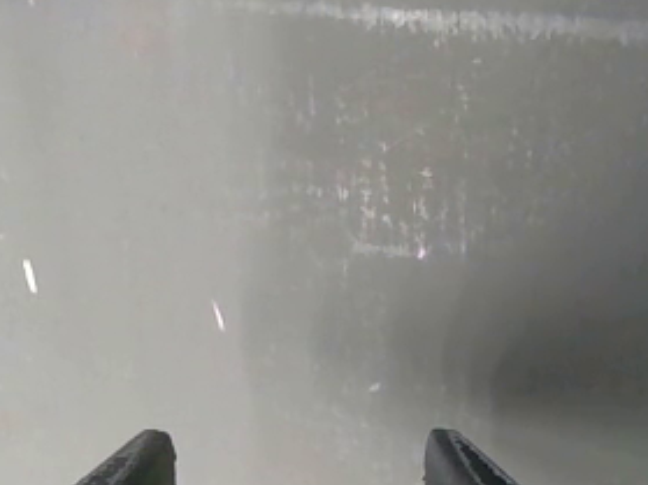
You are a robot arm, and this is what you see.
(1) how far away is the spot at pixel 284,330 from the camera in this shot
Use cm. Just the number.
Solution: 17.4
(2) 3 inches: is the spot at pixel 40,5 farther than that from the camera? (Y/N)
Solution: Y
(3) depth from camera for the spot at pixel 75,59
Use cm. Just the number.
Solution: 18.7
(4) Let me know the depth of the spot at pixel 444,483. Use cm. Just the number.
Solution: 12.6
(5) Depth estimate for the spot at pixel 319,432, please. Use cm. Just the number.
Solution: 17.6
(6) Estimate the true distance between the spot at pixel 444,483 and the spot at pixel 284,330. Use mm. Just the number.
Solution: 57
